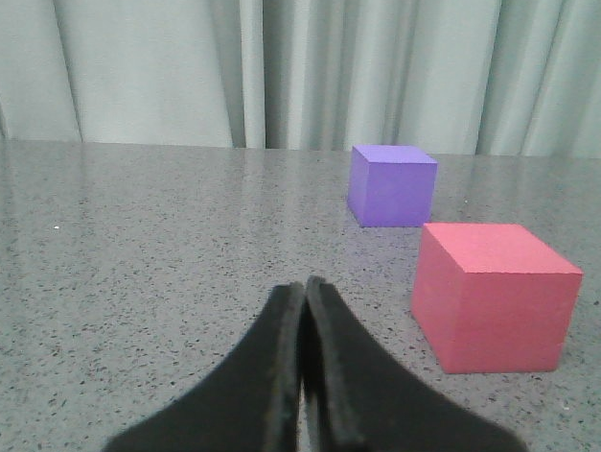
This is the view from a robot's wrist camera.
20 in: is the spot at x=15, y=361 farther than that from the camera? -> No.
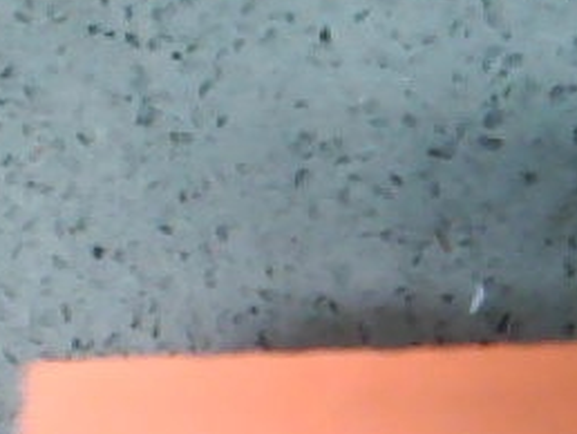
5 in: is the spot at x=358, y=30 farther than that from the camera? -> Yes.
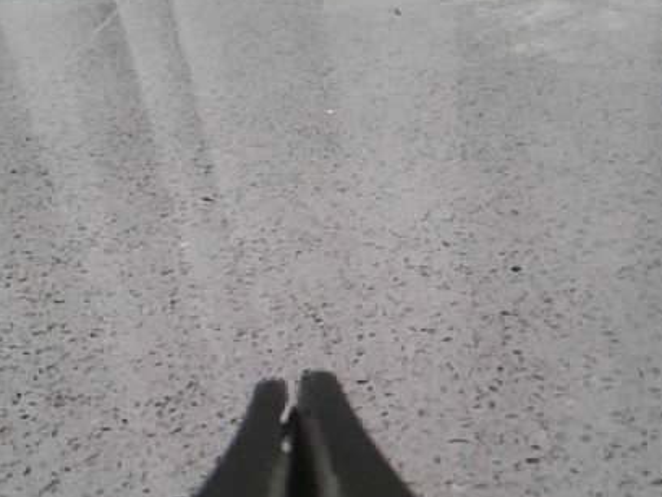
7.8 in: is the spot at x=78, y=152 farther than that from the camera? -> Yes.
